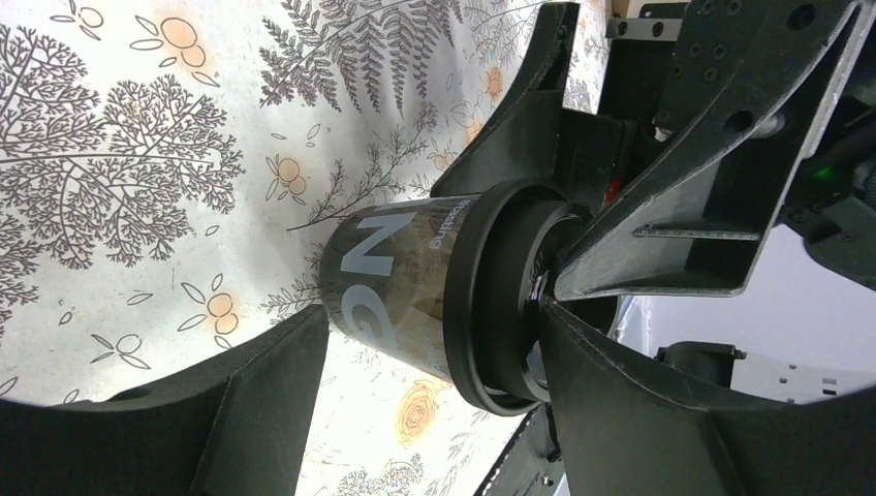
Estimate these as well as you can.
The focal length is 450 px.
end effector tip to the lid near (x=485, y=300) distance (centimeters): 2
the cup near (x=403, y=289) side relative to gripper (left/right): left
